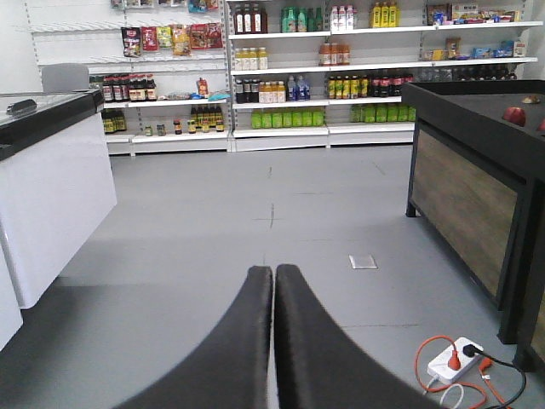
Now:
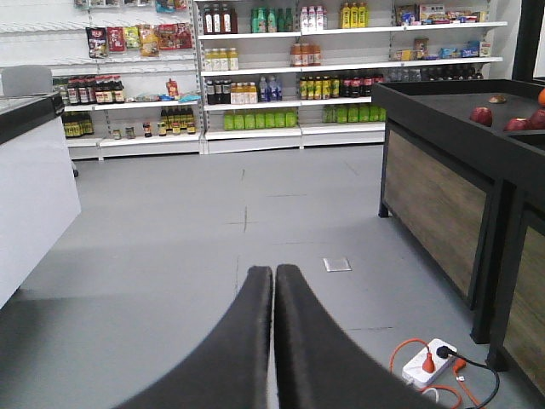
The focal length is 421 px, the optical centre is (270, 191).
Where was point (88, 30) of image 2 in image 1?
[123, 29]
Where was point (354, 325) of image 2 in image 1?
[380, 322]
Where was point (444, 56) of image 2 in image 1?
[477, 56]
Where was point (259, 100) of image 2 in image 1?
[287, 99]
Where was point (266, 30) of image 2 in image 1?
[296, 29]
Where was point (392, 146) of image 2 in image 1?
[421, 145]
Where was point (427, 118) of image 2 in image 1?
[458, 117]
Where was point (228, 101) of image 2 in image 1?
[256, 100]
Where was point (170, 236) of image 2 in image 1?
[199, 230]
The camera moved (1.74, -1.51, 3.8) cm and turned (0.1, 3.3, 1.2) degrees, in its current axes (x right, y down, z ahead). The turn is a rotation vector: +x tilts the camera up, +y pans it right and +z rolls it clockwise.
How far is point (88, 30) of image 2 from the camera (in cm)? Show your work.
Same point in image 1: (123, 29)
Lens distortion: small
Corrected for the turn = (123, 29) rotated by (-0.1, -3.3, -1.2) degrees = (92, 30)
Parallax in x = 92 - 88 = 4 px, too small to triangulate
Depth ≈ 380.8 cm
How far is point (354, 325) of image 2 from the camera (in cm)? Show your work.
Same point in image 1: (380, 322)
Lens distortion: small
Corrected for the turn = (380, 322) rotated by (-0.1, -3.3, -1.2) degrees = (357, 319)
Parallax in y = 319 - 325 = -6 px, too small to triangulate
Depth ≈ 156.9 cm
